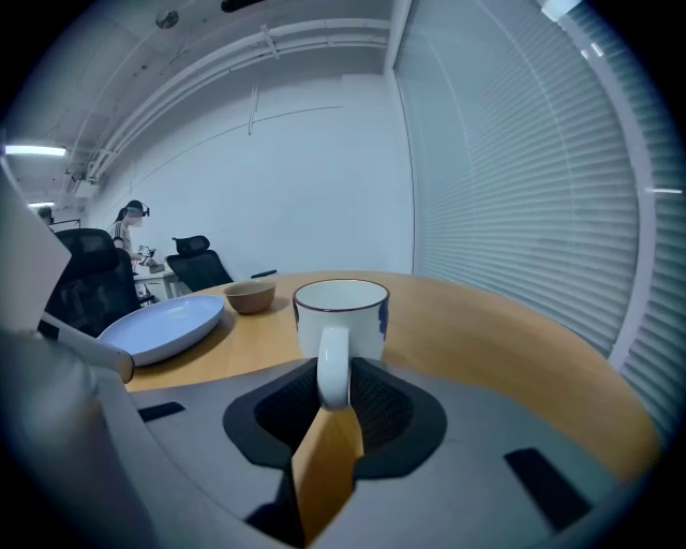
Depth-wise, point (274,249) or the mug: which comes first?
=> mug
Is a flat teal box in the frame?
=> No.
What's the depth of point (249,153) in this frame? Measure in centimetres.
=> 119.1
